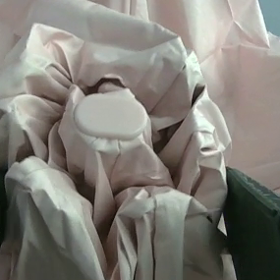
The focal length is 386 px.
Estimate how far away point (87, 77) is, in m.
0.159
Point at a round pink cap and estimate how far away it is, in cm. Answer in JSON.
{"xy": [108, 115], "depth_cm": 13.7}
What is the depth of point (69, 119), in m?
0.138
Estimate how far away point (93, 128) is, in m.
0.133
